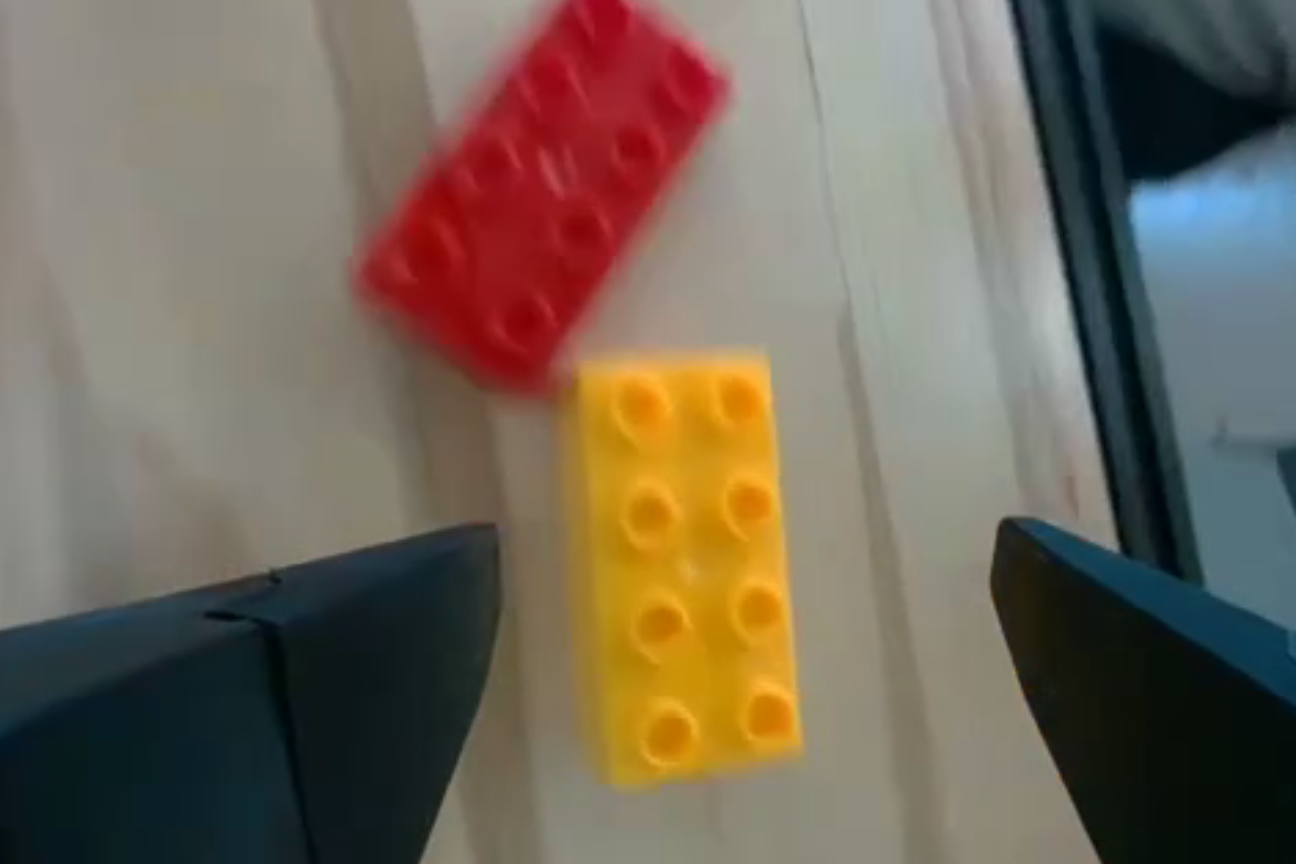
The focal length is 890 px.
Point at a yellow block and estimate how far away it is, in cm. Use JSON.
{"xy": [681, 562], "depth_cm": 13.1}
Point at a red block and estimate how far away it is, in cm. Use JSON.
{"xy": [491, 257], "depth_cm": 12.8}
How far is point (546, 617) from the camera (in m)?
0.145
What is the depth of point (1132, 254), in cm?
19.6
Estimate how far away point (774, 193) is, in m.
0.170
